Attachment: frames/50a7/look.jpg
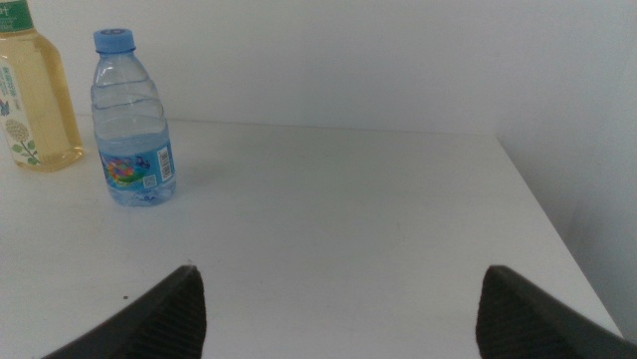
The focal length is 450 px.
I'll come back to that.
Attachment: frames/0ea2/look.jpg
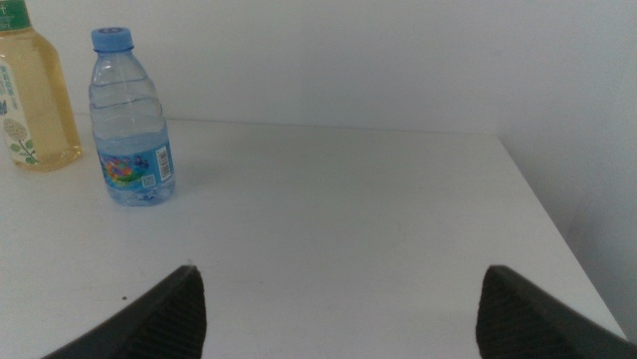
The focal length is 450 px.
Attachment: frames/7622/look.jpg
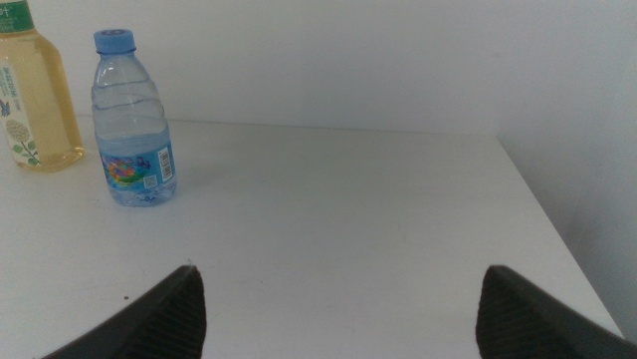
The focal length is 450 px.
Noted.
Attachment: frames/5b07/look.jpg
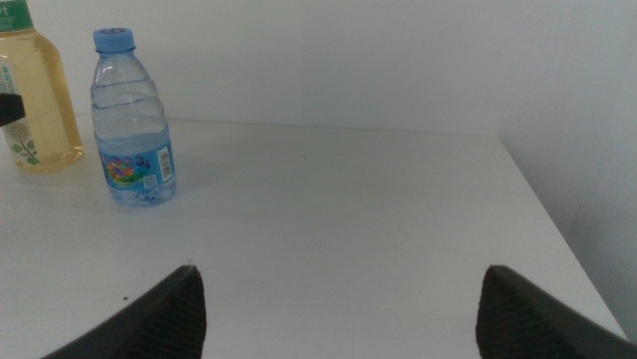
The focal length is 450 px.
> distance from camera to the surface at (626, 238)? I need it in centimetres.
53.8 cm
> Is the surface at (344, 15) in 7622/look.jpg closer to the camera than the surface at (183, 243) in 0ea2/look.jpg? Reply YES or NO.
NO
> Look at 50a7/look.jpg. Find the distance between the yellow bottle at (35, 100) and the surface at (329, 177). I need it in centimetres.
31.7 cm
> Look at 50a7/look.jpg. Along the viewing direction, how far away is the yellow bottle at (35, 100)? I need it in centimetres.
46.3 cm
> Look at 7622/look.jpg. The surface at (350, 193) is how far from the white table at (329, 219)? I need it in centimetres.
5.7 cm
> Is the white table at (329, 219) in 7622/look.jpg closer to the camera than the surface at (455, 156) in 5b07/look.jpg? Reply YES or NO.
YES
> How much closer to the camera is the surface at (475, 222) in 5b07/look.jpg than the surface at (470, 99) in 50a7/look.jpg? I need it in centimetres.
16.5 cm
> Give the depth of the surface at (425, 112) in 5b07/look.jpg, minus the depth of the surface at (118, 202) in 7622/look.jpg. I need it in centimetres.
16.3 cm
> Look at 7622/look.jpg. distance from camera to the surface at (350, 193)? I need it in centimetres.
48.1 cm
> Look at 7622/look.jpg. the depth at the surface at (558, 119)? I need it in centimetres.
60.8 cm
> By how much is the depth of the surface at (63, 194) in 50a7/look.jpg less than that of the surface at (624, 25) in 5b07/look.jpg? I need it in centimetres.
8.1 cm
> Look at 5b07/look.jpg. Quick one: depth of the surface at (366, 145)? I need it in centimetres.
59.1 cm
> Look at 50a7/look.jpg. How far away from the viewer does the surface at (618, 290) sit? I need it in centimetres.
54.7 cm
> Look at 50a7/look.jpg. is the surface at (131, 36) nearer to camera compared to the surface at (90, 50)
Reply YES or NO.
YES
